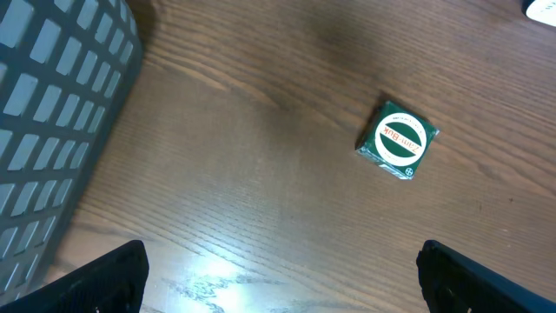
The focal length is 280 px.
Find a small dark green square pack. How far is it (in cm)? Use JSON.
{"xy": [400, 135], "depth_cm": 29.9}
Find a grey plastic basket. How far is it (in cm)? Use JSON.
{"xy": [72, 51], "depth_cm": 19.8}
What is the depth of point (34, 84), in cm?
17.7
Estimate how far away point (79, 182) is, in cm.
28.5
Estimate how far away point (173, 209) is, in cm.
31.0
